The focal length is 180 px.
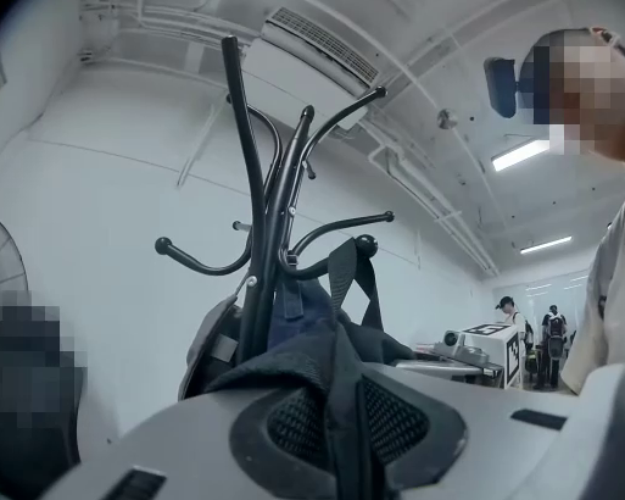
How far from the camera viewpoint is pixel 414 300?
188.7 cm

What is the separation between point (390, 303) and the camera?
165.5cm

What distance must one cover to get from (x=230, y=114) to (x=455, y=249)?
4130 mm

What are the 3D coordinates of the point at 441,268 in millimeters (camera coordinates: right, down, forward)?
(2059, 276, 2503)

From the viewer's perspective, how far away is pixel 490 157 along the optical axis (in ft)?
5.839

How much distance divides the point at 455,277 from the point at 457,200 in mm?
1450

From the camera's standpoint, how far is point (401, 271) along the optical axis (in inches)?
74.67

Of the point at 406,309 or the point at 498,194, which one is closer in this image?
the point at 406,309

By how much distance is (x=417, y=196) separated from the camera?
186.0cm

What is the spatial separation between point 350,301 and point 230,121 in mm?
1820

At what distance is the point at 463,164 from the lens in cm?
218.9

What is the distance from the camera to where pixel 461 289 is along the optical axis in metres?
2.790

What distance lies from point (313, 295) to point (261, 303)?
0.055m

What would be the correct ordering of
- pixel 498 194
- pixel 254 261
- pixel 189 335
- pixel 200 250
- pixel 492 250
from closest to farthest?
pixel 254 261 < pixel 189 335 < pixel 200 250 < pixel 498 194 < pixel 492 250

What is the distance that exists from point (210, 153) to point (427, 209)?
231.4 centimetres

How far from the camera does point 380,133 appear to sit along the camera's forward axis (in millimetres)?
1414

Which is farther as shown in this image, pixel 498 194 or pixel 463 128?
pixel 498 194

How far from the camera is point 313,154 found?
170.7 centimetres

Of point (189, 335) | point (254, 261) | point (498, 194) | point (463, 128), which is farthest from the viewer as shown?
point (498, 194)

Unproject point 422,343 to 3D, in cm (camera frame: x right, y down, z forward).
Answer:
(127.0, 109.1, 175.6)

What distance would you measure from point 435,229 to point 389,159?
5.944 feet

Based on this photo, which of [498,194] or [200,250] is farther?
[498,194]

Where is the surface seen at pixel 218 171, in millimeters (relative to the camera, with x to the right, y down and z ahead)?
(-667, -558, 1217)
